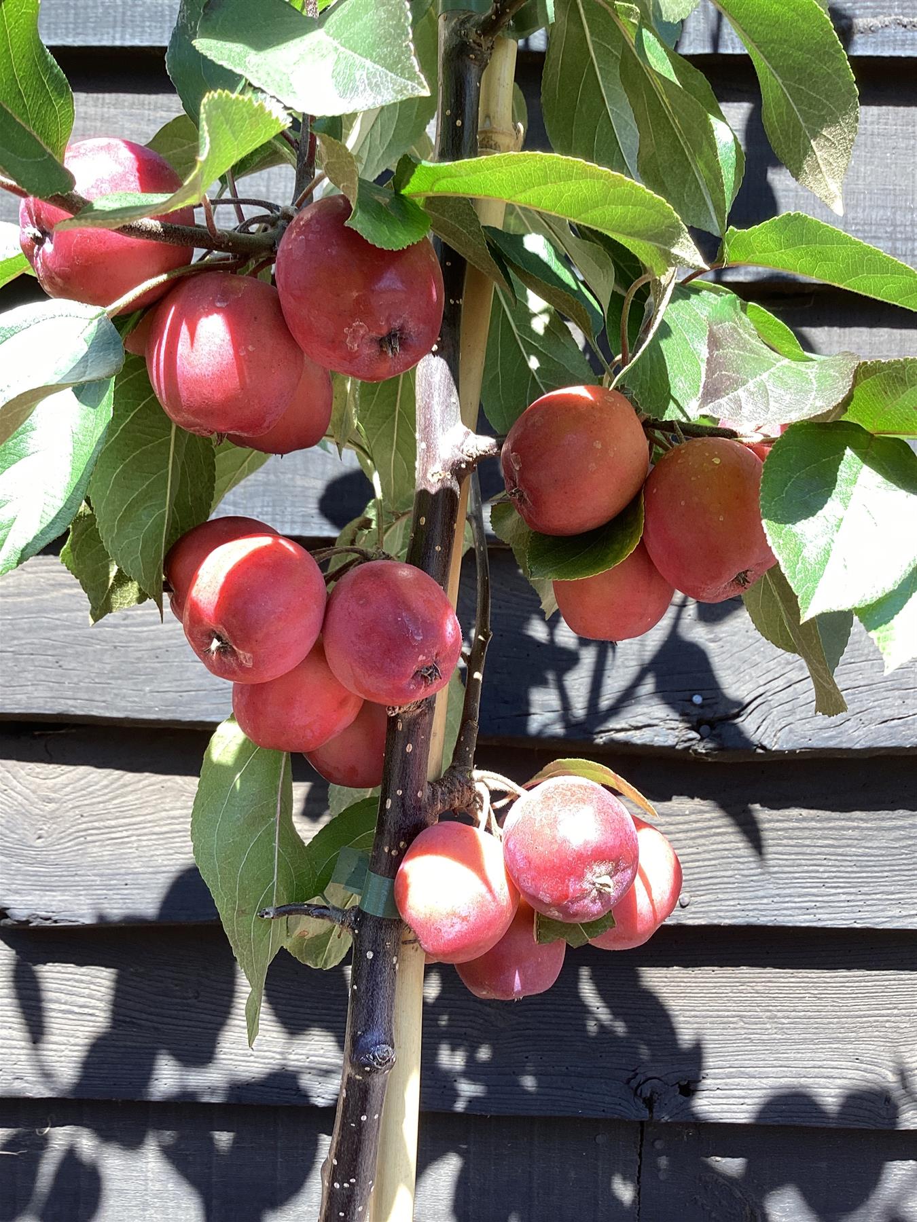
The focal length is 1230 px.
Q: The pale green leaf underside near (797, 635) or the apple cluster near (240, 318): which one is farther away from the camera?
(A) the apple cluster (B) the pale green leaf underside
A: B
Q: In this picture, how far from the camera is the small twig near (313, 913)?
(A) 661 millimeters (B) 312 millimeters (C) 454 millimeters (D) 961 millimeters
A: B
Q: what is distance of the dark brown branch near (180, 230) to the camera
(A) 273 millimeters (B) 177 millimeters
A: A
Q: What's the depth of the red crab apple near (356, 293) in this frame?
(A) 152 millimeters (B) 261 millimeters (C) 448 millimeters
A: B
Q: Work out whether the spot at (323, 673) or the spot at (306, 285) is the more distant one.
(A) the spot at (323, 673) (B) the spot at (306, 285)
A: A
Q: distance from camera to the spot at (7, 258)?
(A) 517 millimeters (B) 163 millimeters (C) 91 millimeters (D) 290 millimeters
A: D
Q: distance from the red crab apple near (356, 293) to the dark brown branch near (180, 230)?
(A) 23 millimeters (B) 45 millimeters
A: B
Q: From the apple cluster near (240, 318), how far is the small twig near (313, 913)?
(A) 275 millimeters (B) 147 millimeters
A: B
